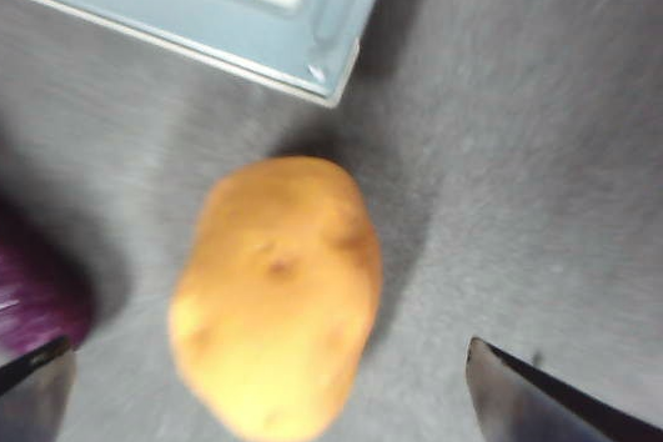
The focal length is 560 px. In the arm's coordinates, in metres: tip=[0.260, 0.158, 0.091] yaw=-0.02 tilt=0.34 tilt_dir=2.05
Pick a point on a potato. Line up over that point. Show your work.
Potato: at (272, 312)
Spot straight below the gripper: (284, 332)
Offset right in the picture ≈ -0.004 m
Offset up in the picture ≈ 0.005 m
Picture right, in the arm's axes = (cos(yaw), sin(yaw)) = (cos(-0.02), sin(-0.02)) = (1.000, -0.020)
Picture up, in the arm's axes = (-sin(yaw), cos(yaw)) = (0.020, 1.000)
Move = offset right × picture right + offset up × picture up = -0.004 × (1.000, -0.020) + 0.005 × (0.020, 1.000) = (-0.004, 0.005) m
Goal = tip + move = (0.260, 0.158) + (-0.004, 0.005) = (0.256, 0.163) m
Distance to move = √((-0.004)² + 0.005²) = 0.006 m
Lined up already (within 0.02 m)? 0.006 < 0.02, so yes
